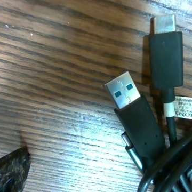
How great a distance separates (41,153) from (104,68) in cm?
6.0

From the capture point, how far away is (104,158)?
0.316ft

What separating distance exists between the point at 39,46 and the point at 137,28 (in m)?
0.04

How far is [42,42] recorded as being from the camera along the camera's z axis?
75mm

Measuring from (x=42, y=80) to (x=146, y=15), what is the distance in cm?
5.2

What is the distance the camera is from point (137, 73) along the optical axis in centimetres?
7.6

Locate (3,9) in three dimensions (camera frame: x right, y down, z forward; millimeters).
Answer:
(-36, -34, 72)

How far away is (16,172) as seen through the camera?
0.292ft

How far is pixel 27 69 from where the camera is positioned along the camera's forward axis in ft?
0.26

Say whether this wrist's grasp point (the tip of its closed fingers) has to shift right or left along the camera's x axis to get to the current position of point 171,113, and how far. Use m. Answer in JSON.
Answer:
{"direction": "right", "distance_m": 0.025}

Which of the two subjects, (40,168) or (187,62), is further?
(40,168)

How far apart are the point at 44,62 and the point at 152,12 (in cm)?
4.9

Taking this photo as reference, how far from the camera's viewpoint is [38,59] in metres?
0.08

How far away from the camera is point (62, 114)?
8.8 cm

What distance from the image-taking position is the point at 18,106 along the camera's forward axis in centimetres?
8.9

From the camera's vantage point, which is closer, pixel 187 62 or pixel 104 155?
pixel 187 62

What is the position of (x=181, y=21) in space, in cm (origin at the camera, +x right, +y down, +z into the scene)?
(3.4, -3.0, 6.5)

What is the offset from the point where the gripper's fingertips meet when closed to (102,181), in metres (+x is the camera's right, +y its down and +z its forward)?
(-0.005, 0.018, 0.009)

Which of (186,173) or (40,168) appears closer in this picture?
(186,173)

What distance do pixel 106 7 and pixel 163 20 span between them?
0.02 meters

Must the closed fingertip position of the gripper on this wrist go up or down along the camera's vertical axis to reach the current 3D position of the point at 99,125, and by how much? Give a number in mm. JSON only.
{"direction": "up", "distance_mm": 19}

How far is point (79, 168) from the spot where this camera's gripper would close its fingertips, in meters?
0.02

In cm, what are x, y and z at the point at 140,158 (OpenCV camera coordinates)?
(2.2, 3.0, 8.2)

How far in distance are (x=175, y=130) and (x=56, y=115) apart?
0.190ft

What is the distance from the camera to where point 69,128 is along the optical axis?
9.1 cm
